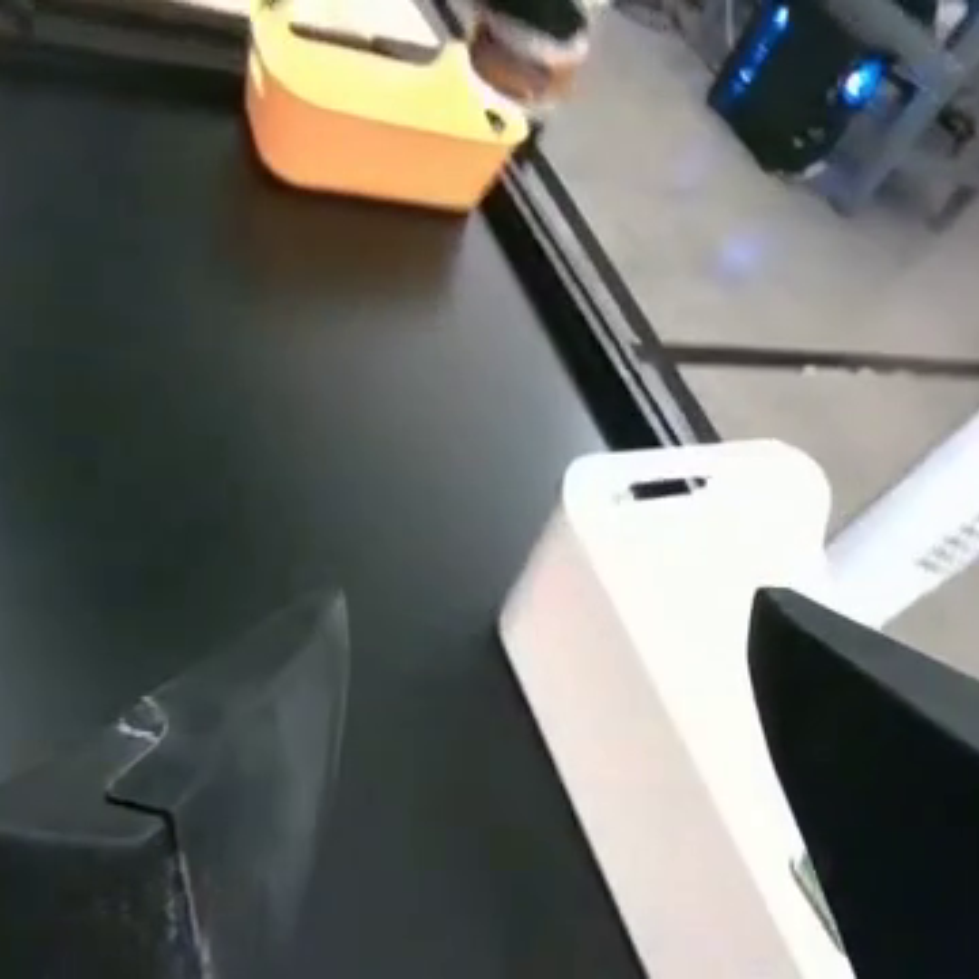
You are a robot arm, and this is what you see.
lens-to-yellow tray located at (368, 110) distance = 476 mm.
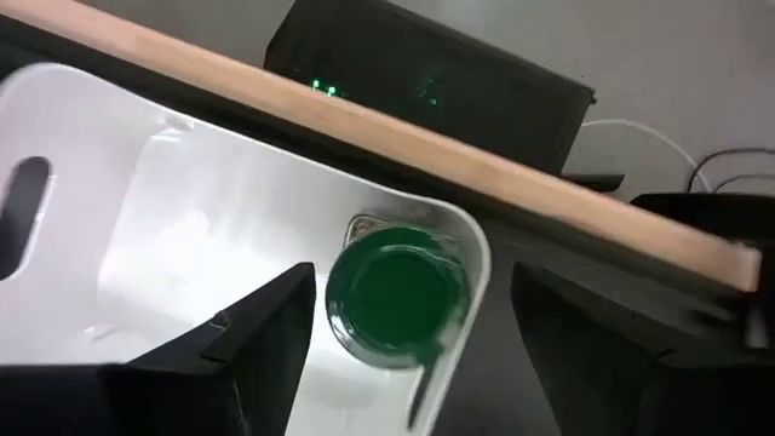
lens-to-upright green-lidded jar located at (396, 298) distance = 120 mm.
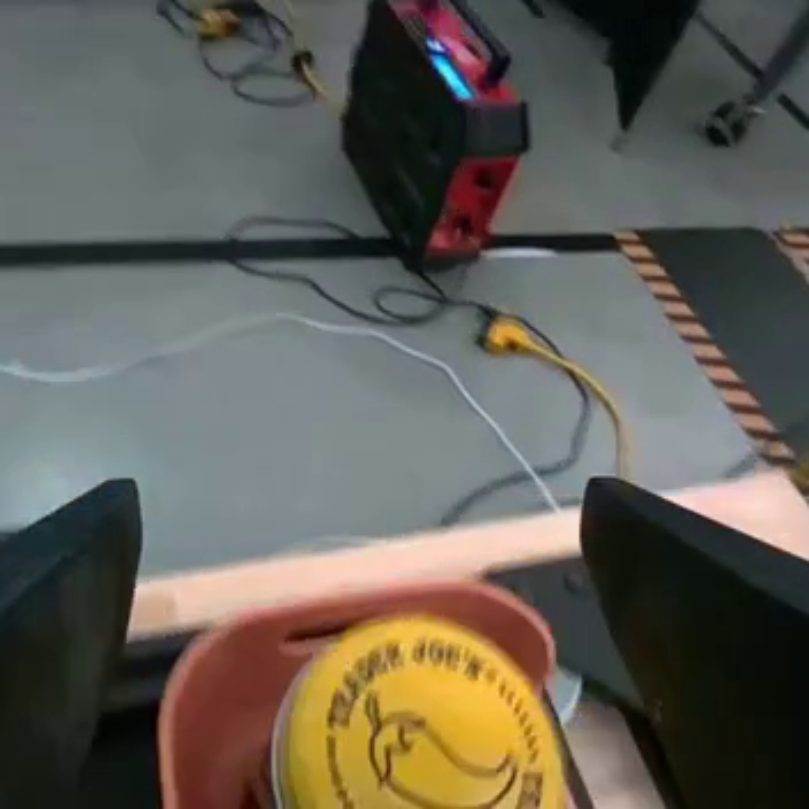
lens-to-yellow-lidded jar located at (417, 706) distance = 129 mm.
